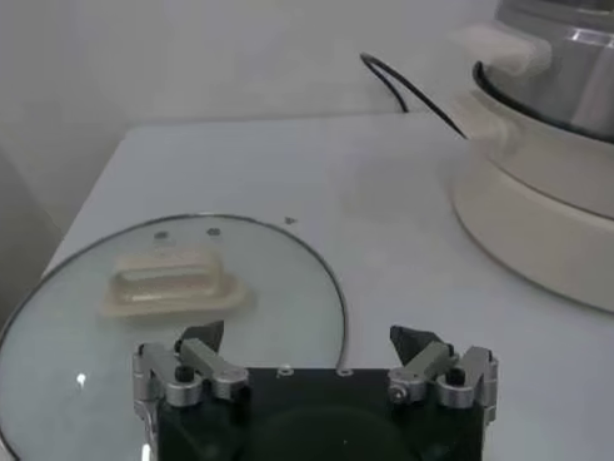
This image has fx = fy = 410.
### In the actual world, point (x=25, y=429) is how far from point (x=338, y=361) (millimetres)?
It comes to 216 millimetres.

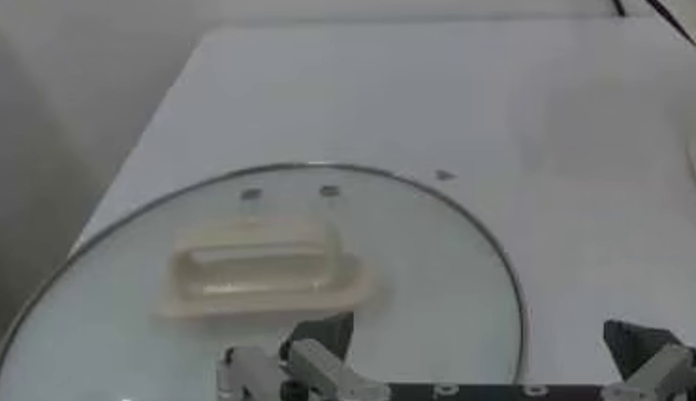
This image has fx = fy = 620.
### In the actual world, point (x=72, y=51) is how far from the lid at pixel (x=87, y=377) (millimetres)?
It comes to 466 millimetres.

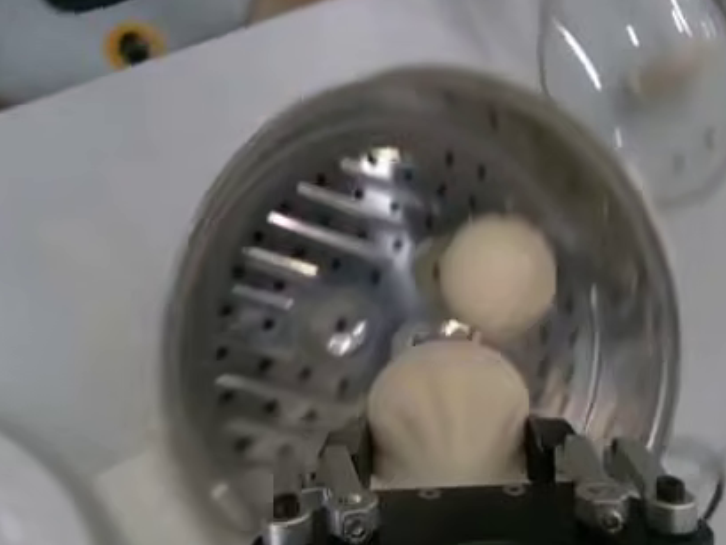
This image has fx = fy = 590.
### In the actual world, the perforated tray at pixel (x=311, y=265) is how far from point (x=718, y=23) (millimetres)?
It comes to 584 millimetres.

